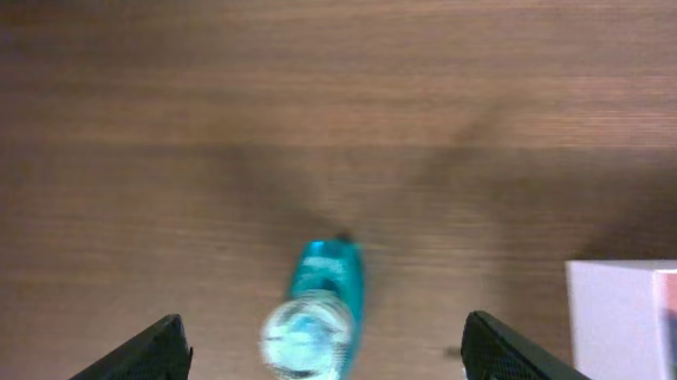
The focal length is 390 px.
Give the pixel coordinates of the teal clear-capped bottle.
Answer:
(317,321)

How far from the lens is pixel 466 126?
0.320 meters

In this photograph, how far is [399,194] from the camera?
1.043 feet

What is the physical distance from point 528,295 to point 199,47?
355 millimetres

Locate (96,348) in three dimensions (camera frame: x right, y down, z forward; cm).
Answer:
(-21.1, 13.8, 32.3)

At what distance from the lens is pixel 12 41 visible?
0.372 meters

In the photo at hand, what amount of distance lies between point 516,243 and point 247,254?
0.219m

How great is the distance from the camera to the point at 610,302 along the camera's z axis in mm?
246

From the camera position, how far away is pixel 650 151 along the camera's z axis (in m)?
0.306

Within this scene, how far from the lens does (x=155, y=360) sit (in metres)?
0.077

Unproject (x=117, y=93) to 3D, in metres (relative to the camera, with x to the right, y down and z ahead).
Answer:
(-0.207, -0.090, 0.354)

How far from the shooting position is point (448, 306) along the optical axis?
303 mm

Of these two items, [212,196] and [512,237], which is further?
[212,196]

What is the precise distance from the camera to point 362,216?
0.318 m

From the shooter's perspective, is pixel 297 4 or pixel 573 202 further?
pixel 297 4

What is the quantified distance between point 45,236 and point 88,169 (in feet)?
0.238

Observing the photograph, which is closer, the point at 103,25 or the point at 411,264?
the point at 411,264

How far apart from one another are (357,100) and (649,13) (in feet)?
0.815
